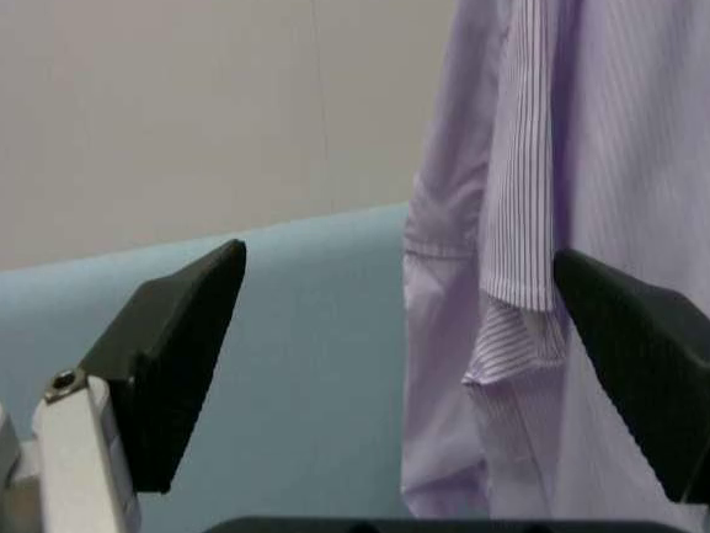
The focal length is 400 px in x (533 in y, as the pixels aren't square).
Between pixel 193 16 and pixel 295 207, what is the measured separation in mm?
243

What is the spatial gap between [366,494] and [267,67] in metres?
0.48

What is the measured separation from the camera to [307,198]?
59.7 centimetres

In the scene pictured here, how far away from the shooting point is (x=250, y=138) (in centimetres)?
58.2

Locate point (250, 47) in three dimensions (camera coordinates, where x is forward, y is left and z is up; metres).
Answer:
(0.575, 0.149, 0.235)

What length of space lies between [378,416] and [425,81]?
38.3cm

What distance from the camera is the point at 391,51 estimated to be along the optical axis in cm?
60.6

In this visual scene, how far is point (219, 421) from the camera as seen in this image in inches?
20.77

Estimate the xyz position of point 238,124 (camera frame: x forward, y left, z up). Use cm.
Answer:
(57.8, 16.7, 15.2)

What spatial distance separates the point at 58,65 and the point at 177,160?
0.572 feet

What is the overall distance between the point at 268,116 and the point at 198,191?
0.422 feet

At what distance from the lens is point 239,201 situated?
0.58 m

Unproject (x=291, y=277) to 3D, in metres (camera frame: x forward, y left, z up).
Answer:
(0.529, 0.083, -0.011)

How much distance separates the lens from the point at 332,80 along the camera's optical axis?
1.950 feet

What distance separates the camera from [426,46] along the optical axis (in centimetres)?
61.3

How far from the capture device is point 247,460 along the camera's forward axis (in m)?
0.54

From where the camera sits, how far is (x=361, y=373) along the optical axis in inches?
21.67

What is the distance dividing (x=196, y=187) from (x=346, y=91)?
242 millimetres
